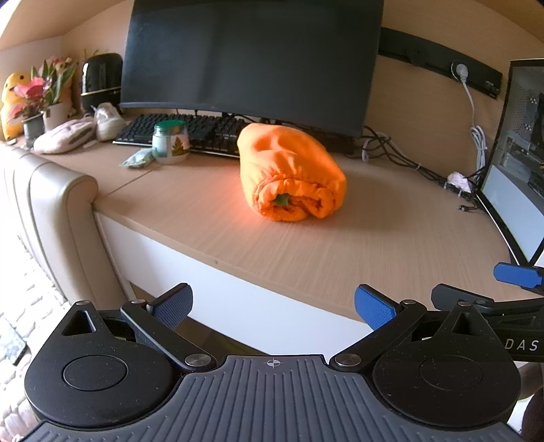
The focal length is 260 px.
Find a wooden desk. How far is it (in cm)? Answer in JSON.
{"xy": [306, 252], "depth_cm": 31.3}
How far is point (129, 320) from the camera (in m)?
0.076
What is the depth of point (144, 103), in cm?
60.4
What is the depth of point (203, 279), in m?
0.315
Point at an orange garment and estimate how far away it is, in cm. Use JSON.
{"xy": [289, 173], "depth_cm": 33.2}
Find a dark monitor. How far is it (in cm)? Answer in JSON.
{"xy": [252, 58], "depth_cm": 47.1}
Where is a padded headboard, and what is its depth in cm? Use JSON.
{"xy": [58, 204], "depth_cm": 29.0}
